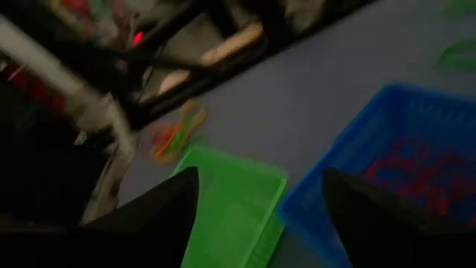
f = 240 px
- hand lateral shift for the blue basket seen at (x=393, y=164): Right: 5.1 in.
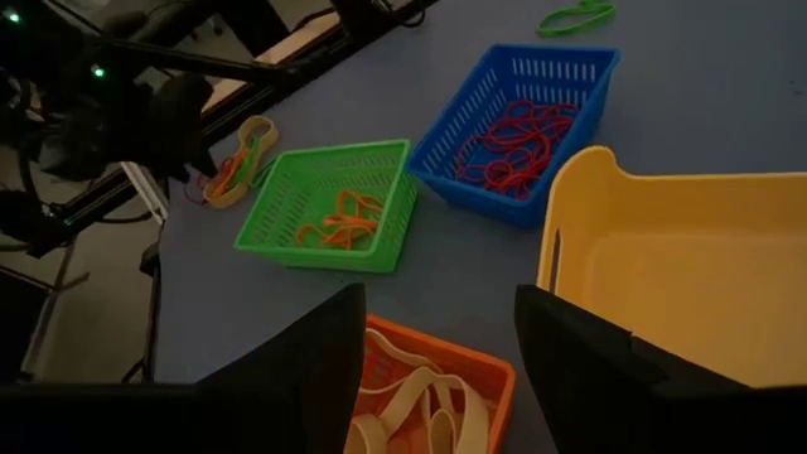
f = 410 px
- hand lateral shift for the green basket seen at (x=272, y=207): Left: 5.6 in.
